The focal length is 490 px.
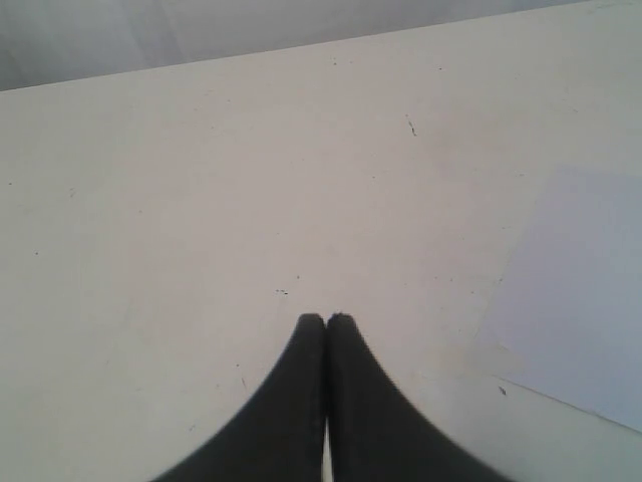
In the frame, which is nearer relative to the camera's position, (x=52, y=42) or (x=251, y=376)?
(x=251, y=376)

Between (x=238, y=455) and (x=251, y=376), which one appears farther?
(x=251, y=376)

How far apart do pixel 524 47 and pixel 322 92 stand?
0.241 metres

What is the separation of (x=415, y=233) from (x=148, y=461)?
224mm

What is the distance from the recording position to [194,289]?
0.352m

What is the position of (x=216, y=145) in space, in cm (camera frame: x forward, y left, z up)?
(51.1, 10.6, 7.6)

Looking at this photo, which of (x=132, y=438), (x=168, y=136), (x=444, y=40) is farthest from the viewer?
(x=444, y=40)

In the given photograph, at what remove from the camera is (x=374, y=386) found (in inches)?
3.32

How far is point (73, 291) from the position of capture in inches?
14.51

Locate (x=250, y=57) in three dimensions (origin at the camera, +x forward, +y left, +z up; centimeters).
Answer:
(67.9, 9.4, 22.0)

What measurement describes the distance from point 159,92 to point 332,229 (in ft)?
1.203

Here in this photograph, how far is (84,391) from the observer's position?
300mm

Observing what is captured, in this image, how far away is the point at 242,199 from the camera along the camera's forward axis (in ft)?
1.415

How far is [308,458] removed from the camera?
6.4 centimetres

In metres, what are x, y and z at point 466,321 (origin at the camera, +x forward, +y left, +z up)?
(0.297, -0.088, -0.062)

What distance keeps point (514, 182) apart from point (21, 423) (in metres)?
0.376

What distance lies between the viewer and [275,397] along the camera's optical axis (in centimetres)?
8.0

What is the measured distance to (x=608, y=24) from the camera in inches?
23.44

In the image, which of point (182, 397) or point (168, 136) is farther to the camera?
point (168, 136)

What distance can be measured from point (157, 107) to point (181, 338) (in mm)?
364

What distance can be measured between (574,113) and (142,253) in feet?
1.318

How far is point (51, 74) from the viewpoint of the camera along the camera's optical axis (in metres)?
0.775

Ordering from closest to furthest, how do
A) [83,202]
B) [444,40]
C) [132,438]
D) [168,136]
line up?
1. [132,438]
2. [83,202]
3. [168,136]
4. [444,40]
